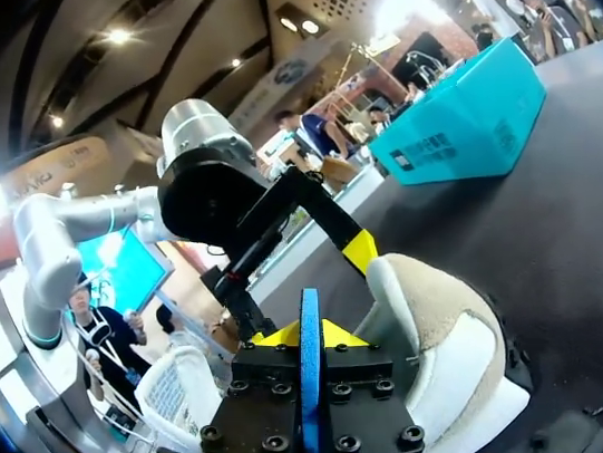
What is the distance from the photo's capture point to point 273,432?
0.043 m

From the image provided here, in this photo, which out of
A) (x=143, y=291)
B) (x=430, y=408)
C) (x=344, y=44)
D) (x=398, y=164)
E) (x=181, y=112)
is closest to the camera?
(x=430, y=408)

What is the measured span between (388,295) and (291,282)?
25.61 inches

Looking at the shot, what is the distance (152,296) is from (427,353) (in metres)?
1.588

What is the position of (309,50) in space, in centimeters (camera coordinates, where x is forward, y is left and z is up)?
(512.6, -14.7, 483.1)

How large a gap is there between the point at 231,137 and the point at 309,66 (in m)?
6.783

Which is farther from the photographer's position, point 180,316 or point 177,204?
point 180,316

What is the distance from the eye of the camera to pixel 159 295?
1.262 meters

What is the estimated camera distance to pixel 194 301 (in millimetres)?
3404

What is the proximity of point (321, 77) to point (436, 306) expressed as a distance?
6.952 meters

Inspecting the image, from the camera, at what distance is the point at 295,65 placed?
5443 millimetres

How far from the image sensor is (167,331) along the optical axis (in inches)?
68.11

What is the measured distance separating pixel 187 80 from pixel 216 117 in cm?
626.8

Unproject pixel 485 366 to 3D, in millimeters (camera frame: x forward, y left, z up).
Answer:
(60, -74, -56)

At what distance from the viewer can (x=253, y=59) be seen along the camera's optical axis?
5248 millimetres

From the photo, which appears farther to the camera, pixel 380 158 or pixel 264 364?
pixel 380 158

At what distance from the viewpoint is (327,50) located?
5068mm

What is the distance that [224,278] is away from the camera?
0.647 feet

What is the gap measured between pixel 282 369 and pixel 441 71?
271.04 inches

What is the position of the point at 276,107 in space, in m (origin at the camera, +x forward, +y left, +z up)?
(6.085, 0.728, 3.395)

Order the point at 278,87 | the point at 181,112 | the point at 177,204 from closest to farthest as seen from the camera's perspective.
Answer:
the point at 177,204 < the point at 181,112 < the point at 278,87

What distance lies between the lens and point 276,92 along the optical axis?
5.887 m

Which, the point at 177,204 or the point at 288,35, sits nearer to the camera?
the point at 177,204
